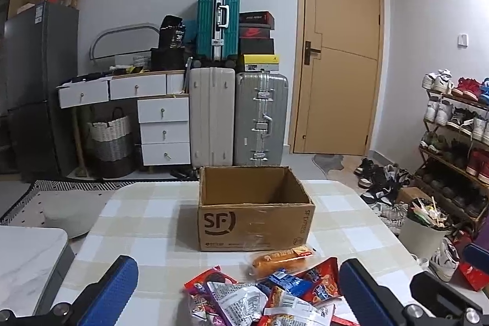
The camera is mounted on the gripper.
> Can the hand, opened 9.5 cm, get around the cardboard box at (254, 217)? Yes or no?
no
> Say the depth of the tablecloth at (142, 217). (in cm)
I'd estimate 52.4 cm.
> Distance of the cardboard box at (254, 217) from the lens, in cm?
Roughly 40.5 cm.
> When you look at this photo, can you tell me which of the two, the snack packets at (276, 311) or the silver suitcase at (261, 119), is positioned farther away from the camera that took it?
The silver suitcase is the farther one.
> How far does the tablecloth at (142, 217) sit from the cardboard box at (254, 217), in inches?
approx 10.8 in
